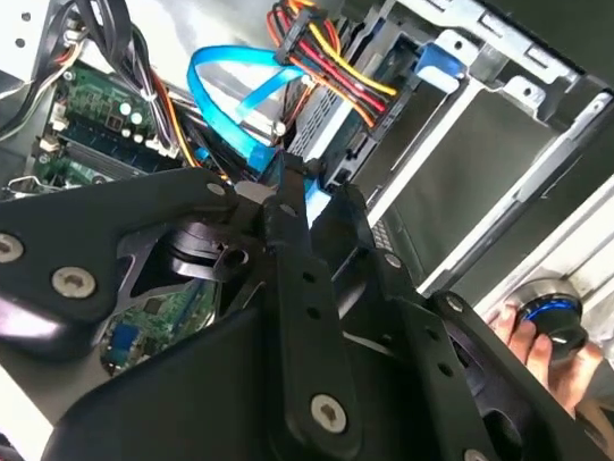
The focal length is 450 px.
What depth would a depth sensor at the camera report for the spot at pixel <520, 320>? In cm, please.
About 44.5 cm.
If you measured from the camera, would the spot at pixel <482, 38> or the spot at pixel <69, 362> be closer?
The spot at pixel <69, 362>.
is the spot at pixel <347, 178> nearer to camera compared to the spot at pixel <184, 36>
Yes.
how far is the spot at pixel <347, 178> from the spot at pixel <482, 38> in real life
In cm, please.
About 7.7 cm.
